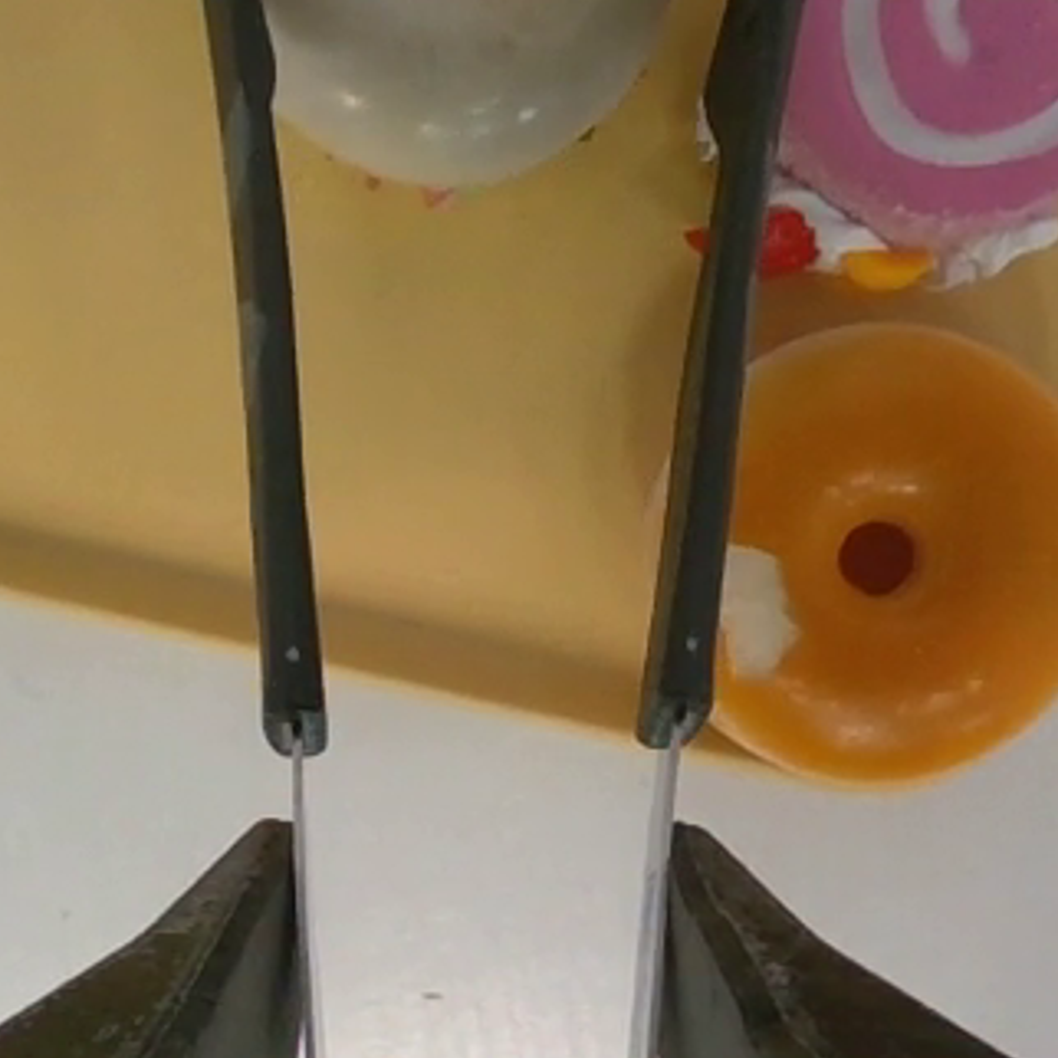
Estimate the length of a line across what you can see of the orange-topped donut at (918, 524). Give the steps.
Real size ≈ 6.6 cm
Opposite edges: (902, 779), (940, 334)
Apparent size = √((940 − 902)² + (779 − 334)²) = 447 px
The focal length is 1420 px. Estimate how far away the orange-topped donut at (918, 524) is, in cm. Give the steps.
Depth = focal length × real size ÷ apparent size = 1420 × 6.6 ÷ 447 = 21.0 cm
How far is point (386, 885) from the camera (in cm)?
24.9
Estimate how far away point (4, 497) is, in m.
0.23
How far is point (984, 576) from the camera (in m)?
0.21
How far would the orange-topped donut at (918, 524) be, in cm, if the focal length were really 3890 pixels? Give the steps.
Depth = focal length × real size ÷ apparent size = 3890 × 6.6 ÷ 447 = 57.4 cm
